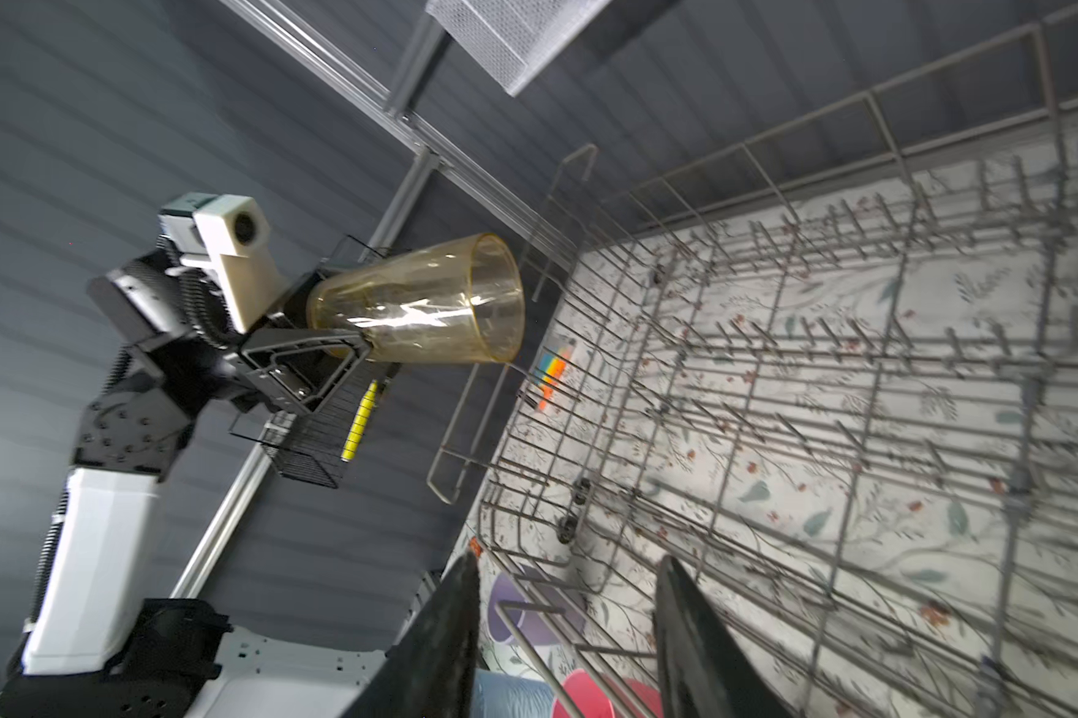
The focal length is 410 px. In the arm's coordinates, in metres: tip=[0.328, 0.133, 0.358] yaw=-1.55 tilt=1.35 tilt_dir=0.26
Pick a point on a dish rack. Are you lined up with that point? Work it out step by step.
Dish rack: pixel (843, 398)
Going straight down, the gripper lands at: (948, 703)
Gap right in the picture ≈ 0.034 m (measured in the arm's xy plane; from this camera angle, the point appears left of the landing spot)
Gap up in the picture ≈ 0.208 m
Picture right, in the arm's axes = (cos(yaw), sin(yaw)) = (cos(-1.55), sin(-1.55)) = (0.021, -1.000)
Picture up, in the arm's axes = (-sin(yaw), cos(yaw)) = (1.000, 0.021)
Move = gap right × picture right + gap up × picture up = 0.034 × (0.021, -1.000) + 0.208 × (1.000, 0.021) = (0.209, -0.030) m
Target = tip + move = (0.328, 0.133) + (0.209, -0.030) = (0.537, 0.103) m
Distance to move = √(0.209² + (-0.030)²) = 0.211 m
Lined up (within 0.02 m)? 0.211 ≥ 0.02, so no
